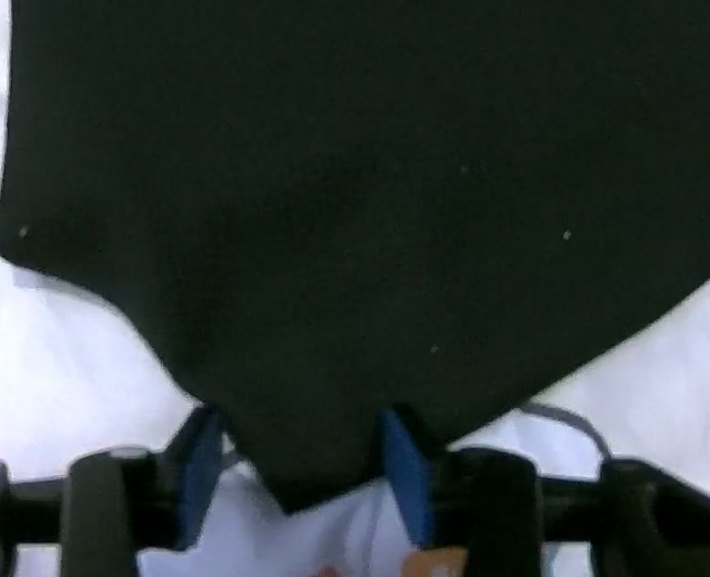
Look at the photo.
1. Find the distance between the surface at [112, 309] and the surface at [423, 406]. Answer in inches. Roughly is fine.
3 inches
2. Please compute the straight-line distance between the surface at [265, 133] and the surface at [111, 30]. Answer in inches. Roughly is fine.
2 inches
3. how about the surface at [136, 85], is it farther than 3 inches from the camera
Yes
4. Depth of the surface at [423, 406] from the viewer? Answer in inches. Roughly is fine.
7 inches
5. Tell me the distance from the viewpoint to the surface at [415, 249]. Answer in inches. Roughly is fine.
7 inches
